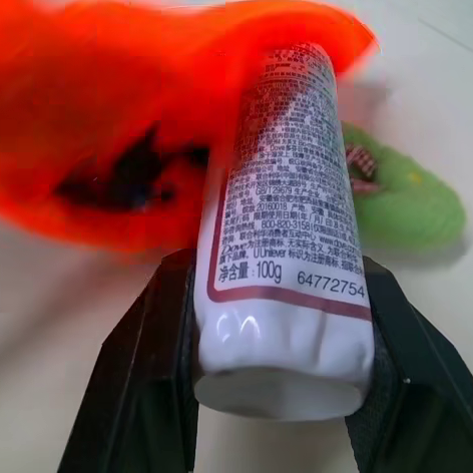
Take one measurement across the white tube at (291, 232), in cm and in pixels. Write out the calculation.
True size ~ 2.8 cm
Edge pixels: (201, 234), (356, 232)
Size in the image = sqrt((356 - 201)**2 + (234 - 232)**2) = 155 px
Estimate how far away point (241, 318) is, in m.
0.059
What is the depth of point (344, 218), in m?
0.072
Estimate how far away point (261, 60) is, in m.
0.103
